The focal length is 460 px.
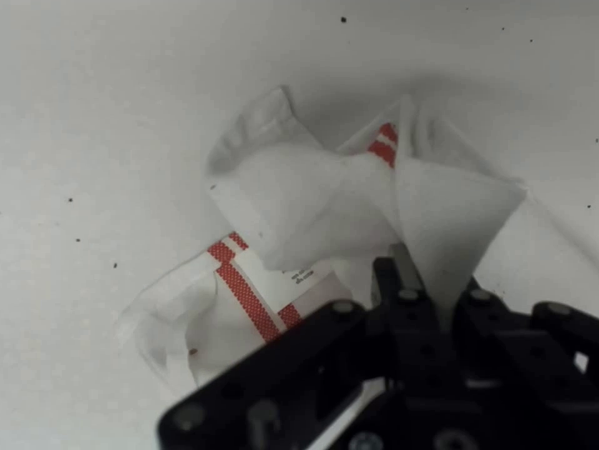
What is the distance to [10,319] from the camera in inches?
10.25

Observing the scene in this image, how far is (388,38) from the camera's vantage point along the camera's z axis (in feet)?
0.844

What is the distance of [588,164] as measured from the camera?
0.910 feet

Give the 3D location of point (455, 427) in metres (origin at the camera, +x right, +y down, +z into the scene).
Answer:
(0.025, 0.033, 0.073)

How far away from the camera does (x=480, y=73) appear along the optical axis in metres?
0.264

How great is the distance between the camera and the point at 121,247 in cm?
26.0

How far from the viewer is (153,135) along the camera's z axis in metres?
0.254

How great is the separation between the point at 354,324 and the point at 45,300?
0.695ft

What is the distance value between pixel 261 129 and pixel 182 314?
11.4cm

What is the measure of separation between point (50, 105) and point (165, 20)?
74mm

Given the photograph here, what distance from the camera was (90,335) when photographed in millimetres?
265

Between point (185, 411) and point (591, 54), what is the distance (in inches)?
11.95

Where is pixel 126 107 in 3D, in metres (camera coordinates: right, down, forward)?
(-0.091, -0.063, 0.251)

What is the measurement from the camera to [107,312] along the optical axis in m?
0.264
